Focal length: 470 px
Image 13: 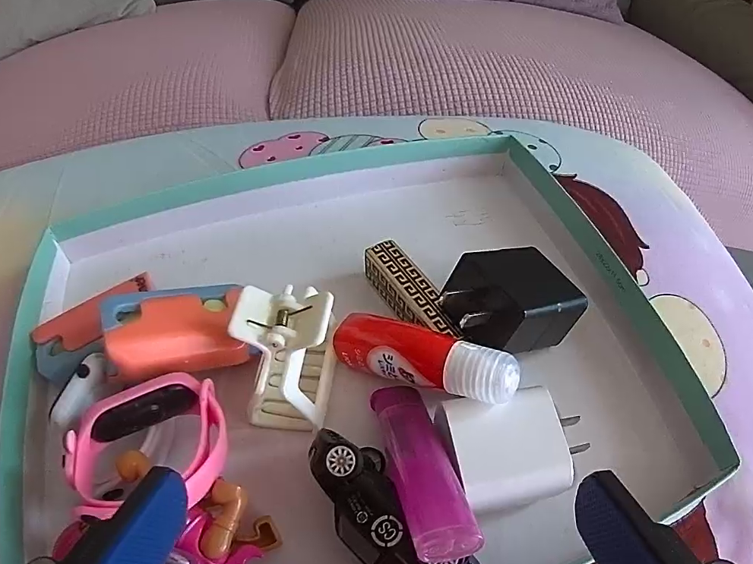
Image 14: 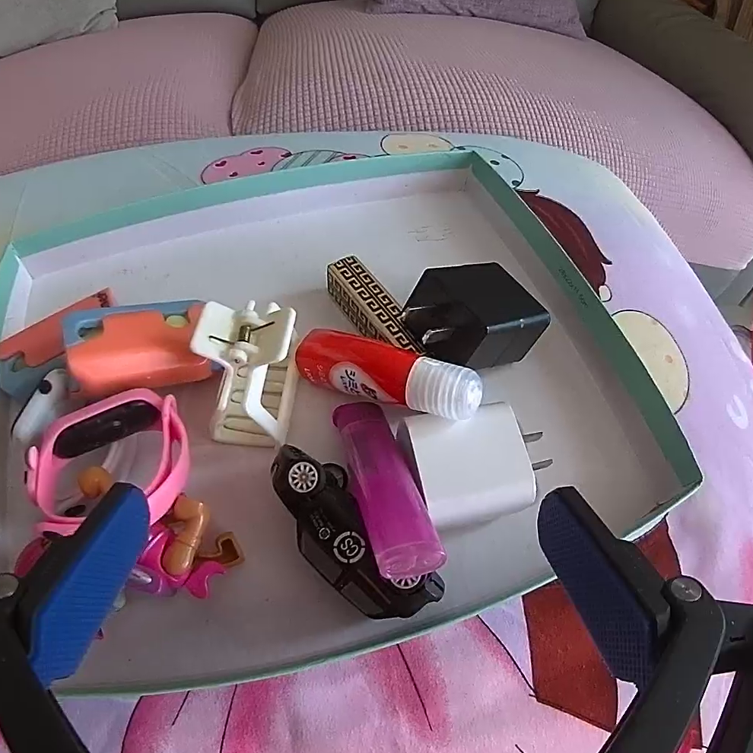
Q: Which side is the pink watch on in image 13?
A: Left.
